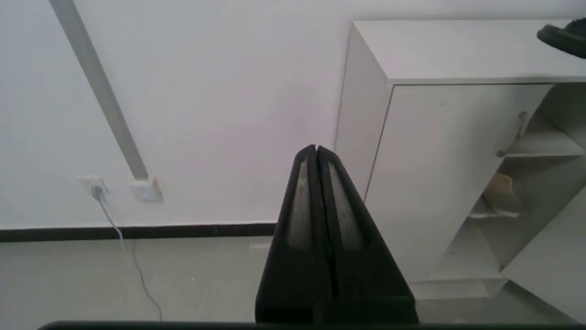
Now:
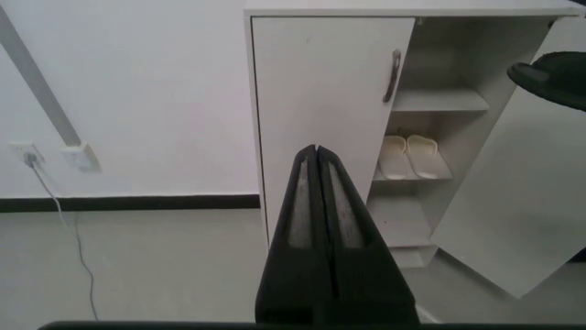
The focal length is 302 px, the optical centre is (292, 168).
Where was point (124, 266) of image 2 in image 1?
[189, 297]
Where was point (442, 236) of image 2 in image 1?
[516, 269]
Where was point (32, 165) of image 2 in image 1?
[98, 197]
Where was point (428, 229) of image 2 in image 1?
[497, 263]
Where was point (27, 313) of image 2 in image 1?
out of view
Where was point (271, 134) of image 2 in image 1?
[382, 187]
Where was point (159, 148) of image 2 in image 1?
[226, 181]
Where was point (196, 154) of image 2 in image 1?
[261, 186]
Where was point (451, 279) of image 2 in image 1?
[517, 308]
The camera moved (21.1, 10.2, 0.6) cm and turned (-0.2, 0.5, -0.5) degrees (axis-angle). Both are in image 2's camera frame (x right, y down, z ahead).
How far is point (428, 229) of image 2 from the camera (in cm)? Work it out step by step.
In image 1: (497, 263)
Lens distortion: small
Without the rotation = (497, 263) rotated by (0.2, -0.5, 0.5) degrees = (492, 263)
Disparity in x = 492 - 428 = 64 px
Pixels from centre = 492 - 292 = 200 px
Depth = (focal length * move right - pixels from centre * move ahead) / disparity = (302 * 21.1 - 200 * 0.6) / 64 = (6372.2 - 120) / 64 = 6252.2 / 64 = 97.7 cm
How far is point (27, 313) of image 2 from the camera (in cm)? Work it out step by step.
In image 1: out of view, so can't triangulate
Depth ~ 91.7 cm
